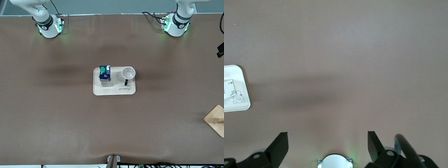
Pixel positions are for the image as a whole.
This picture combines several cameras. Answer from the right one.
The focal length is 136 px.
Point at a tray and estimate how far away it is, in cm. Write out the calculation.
Position in the image: (240, 74)
Edges: (237, 65), (237, 110)
Size in the image = 110 - 65 = 45 px
Physical size ≈ 22.2 cm
Depth = focal length · physical size / size in the image = 136 · 22.2 / 45 = 67.1 cm
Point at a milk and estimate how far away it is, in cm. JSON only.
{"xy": [228, 89], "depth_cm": 63.4}
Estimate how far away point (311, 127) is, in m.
0.681
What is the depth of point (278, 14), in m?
0.562
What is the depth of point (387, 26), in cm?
56.5
